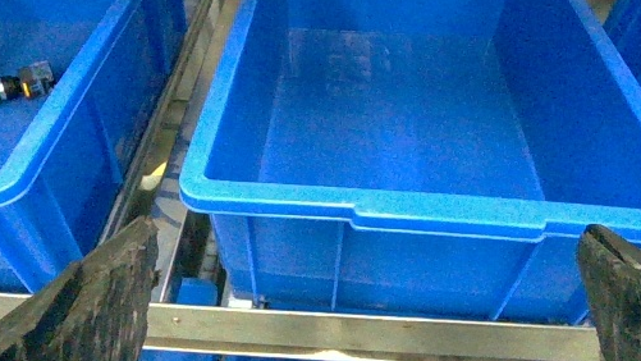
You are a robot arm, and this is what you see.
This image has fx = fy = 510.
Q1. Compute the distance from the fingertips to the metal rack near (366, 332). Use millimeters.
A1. roughly 345 mm

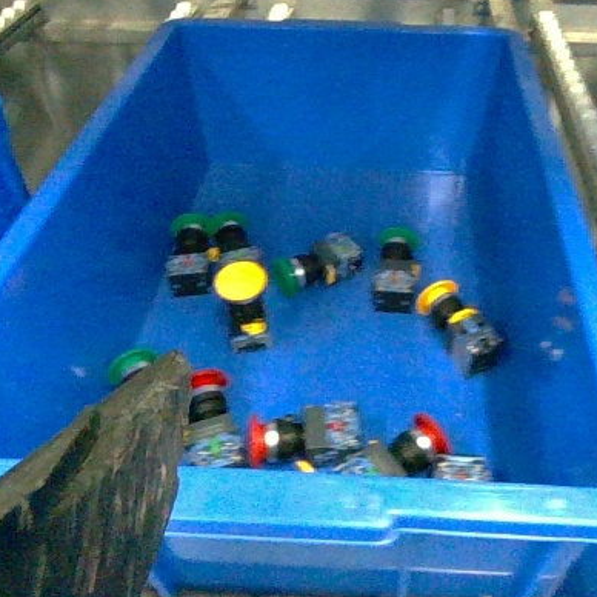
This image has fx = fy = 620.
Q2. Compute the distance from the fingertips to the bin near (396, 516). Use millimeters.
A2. roughly 159 mm

